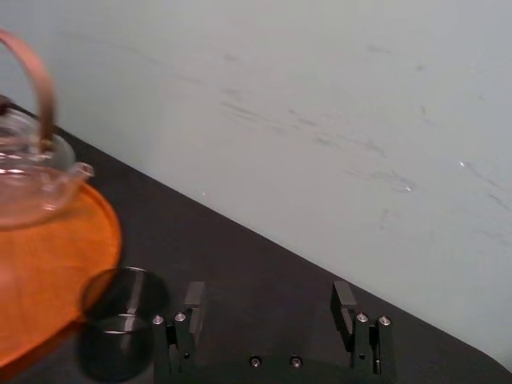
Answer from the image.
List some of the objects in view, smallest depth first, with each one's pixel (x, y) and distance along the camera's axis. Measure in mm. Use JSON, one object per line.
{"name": "dark glass cup", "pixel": [119, 306], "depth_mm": 281}
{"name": "round wooden tray", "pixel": [45, 268], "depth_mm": 303}
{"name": "clear glass teapot", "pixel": [40, 175], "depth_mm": 324}

